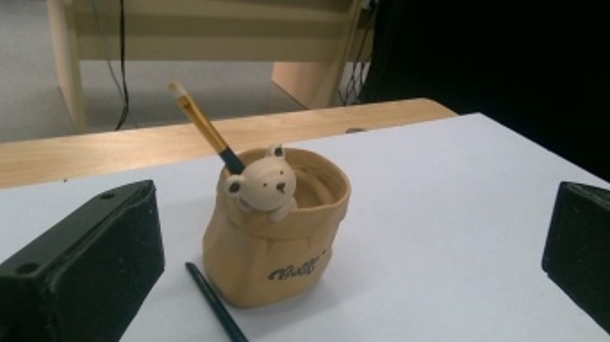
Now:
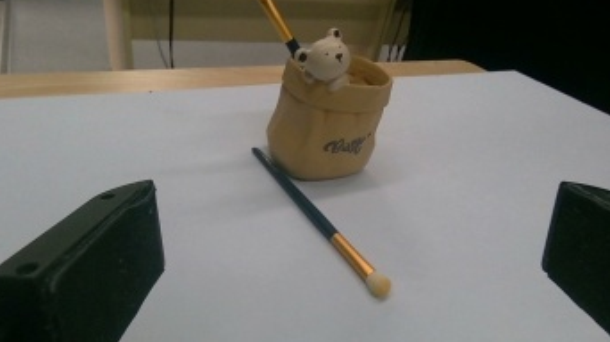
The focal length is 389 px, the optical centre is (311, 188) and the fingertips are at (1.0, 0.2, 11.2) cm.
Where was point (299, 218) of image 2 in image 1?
out of view
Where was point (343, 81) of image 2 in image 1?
[288, 207]
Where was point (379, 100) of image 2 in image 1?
[334, 218]
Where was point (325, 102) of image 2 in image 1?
[267, 231]
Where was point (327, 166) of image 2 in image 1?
[273, 293]
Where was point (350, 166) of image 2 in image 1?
[302, 286]
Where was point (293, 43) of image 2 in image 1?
[227, 153]
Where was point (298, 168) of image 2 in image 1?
[239, 297]
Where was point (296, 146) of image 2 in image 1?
[236, 276]
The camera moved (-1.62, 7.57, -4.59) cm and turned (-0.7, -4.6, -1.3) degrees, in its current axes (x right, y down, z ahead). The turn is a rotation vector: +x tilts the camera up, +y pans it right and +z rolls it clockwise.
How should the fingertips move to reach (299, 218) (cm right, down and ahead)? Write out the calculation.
Match in image 1: out of view, so can't triangulate
Depth by eye: about 25.5 cm
Right of the camera = (x - centre x) * depth / focal length = (299 - 311) * 25.5 / 389 = -0.8 cm
Down from the camera = (y - centre y) * depth / focal length = (218 - 188) * 25.5 / 389 = 2.0 cm
Offset = (right, down, depth) - fingertips = (-0.8, 2.0, 25.5) - (1.0, 0.2, 11.2) = (-1.8, 1.8, 14.3) cm
If I closed now, would that point be between the fingertips? no
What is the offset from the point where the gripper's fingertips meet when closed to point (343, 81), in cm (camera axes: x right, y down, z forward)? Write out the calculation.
Match in image 1: (288, 207)
Lens distortion: small
Without the rotation = (288, 207) rotated by (0.7, 4.6, 1.3) degrees = (319, 202)
Parallax in y = 202 - 81 = 121 px
Pixels from centre = 202 - 188 = 14 px
Depth = (focal length * move down - pixels from centre * move ahead) / parallax = (389 * 7.57 - 14 * (-4.59)) / 121 = (2944.73 - (-64.26)) / 121 = 3008.99 / 121 = 24.9 cm
Right of the camera = (x - centre x) * depth / focal length = (343 - 311) * 24.9 / 389 = 2.0 cm
Down from the camera = (y - centre y) * depth / focal length = (81 - 188) * 24.9 / 389 = -6.8 cm
Offset = (right, down, depth) - fingertips = (2.0, -6.8, 24.9) - (1.0, 0.2, 11.2) = (1.0, -7.0, 13.7) cm
If I closed now, would that point be between the fingertips? no
